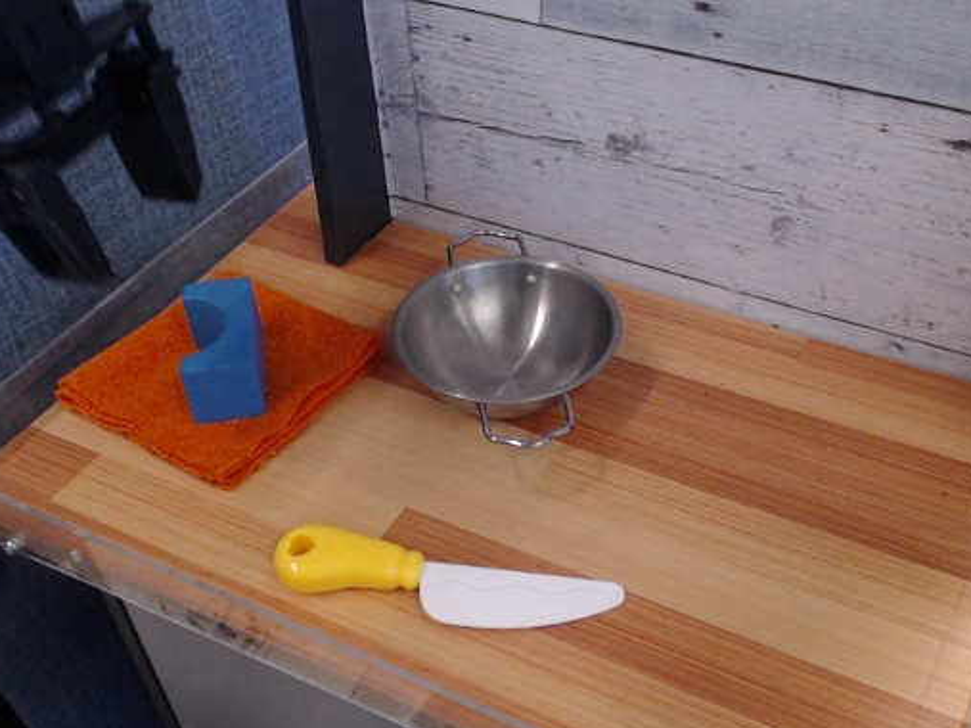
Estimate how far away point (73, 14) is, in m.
0.38
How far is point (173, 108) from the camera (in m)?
0.42
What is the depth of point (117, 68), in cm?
41.7
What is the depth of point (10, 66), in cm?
37.4
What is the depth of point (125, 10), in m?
0.42
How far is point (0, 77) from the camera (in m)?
0.38
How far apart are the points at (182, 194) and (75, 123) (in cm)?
5.3
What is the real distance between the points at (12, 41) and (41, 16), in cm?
1.3
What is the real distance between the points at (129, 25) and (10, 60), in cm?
4.9
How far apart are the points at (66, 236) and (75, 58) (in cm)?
5.8
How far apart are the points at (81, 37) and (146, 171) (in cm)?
6.5
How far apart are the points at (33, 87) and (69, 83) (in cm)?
1.1
